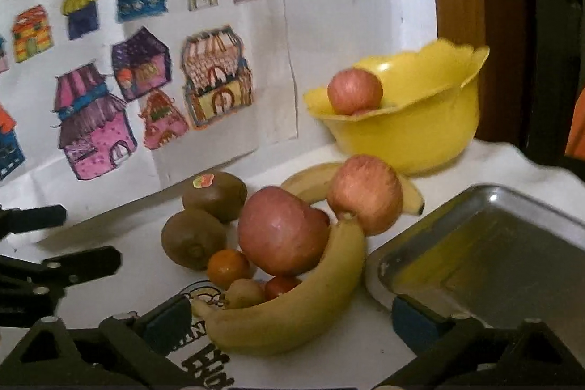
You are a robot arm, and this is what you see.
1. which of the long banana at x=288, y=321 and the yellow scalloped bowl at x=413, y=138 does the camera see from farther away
the yellow scalloped bowl
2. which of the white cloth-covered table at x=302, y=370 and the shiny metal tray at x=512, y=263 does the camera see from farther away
the shiny metal tray
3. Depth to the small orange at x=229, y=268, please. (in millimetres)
250 millimetres
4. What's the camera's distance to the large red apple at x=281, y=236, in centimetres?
22.6 centimetres
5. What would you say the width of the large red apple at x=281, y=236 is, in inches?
2.6 inches
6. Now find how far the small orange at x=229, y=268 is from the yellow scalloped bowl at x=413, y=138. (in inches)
7.8 inches
